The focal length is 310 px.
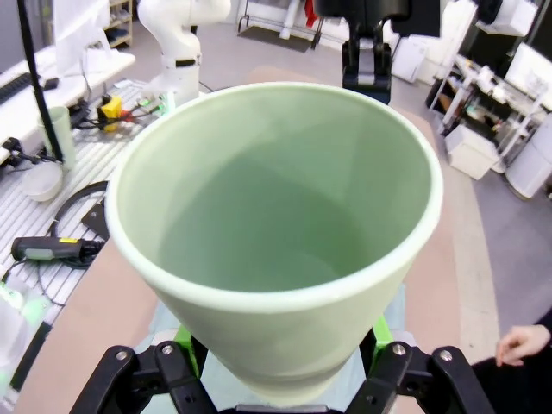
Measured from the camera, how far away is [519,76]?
6.747ft

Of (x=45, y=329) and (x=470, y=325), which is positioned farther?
(x=470, y=325)

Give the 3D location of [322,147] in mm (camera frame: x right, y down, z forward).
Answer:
(17, -27, 115)

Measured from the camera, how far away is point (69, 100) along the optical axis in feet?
2.606

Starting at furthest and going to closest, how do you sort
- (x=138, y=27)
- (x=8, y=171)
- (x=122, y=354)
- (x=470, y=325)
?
(x=138, y=27), (x=470, y=325), (x=8, y=171), (x=122, y=354)

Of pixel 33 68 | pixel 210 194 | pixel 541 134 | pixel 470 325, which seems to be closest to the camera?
pixel 210 194

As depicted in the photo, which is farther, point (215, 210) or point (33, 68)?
point (33, 68)

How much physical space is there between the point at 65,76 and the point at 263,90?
3.902ft

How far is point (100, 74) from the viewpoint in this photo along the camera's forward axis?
0.911 metres

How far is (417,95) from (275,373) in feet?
12.869

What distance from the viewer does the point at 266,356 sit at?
73 mm

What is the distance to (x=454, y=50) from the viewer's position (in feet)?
10.435

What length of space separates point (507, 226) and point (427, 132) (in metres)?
1.898

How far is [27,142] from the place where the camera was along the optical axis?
0.675 meters

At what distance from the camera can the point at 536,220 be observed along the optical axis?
226.8 cm

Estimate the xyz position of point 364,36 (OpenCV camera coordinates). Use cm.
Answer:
(5.0, -10.6, 15.5)

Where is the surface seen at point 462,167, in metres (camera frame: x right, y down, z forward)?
(1.623, -0.451, 2.385)

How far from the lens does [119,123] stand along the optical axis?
0.826m

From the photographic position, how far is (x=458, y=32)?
118.04 inches

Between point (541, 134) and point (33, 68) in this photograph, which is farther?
point (541, 134)

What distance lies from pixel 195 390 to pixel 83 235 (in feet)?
2.117

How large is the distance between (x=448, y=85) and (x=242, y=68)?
86.35 inches

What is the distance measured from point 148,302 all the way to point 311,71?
3165 millimetres
